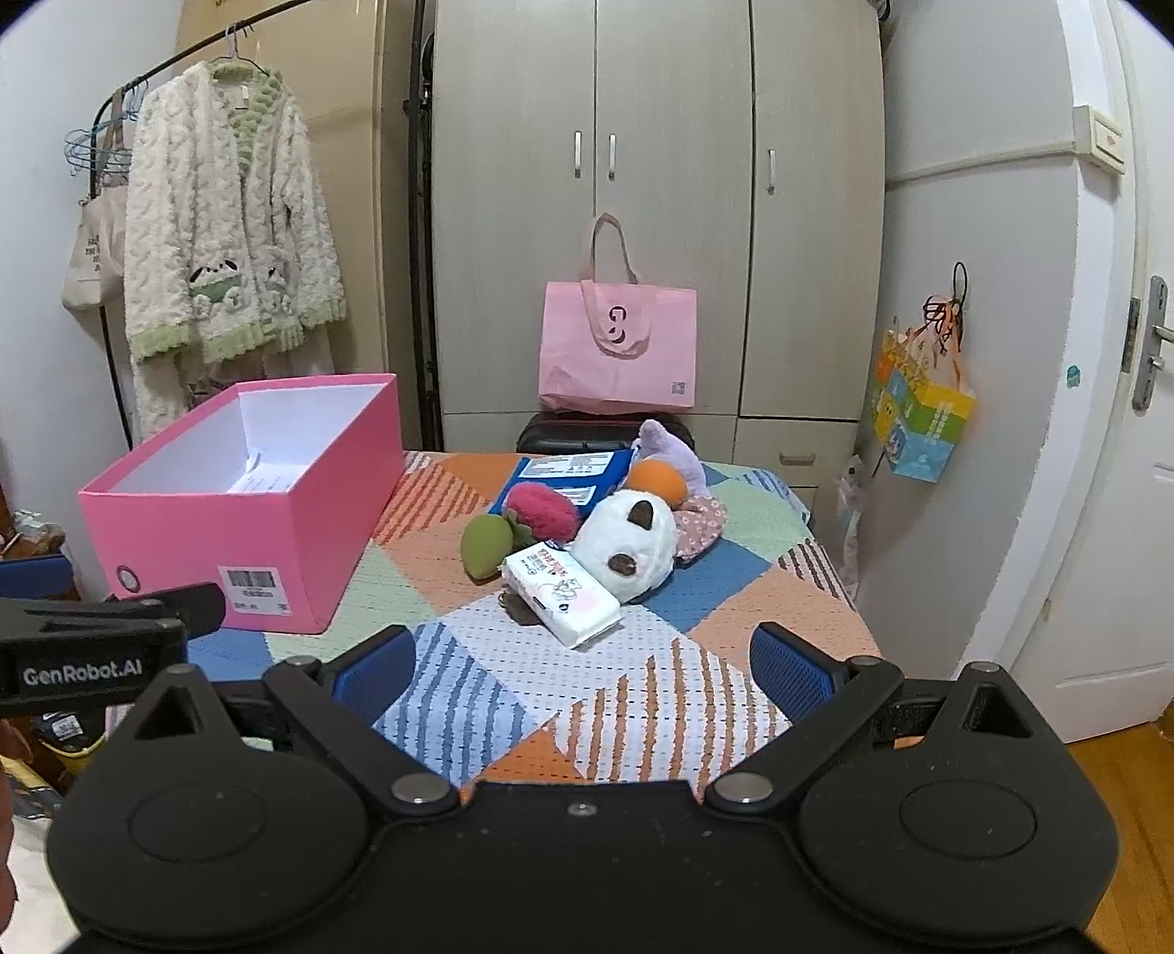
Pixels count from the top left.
Q: which way should the pink box near (165, 528) move sideways to be horizontally centered in the image? one word please.
A: right
Q: The pink box near (165, 528) is staying where it is; to get the pink bag near (617, 346) there, must it go farther from the camera or closer to it?
A: closer
Q: Okay, so there's the pink bag near (617, 346). Is the white plush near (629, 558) closer to the camera than that, or farther?
A: closer
Q: The white plush is the target. Which way does the pink box near (165, 528) have to move in the image to reach it, right or left?
A: right
Q: Someone wants to drag the pink box near (165, 528) to the white tissue pack. Do they drag it right or left in the picture?
A: right
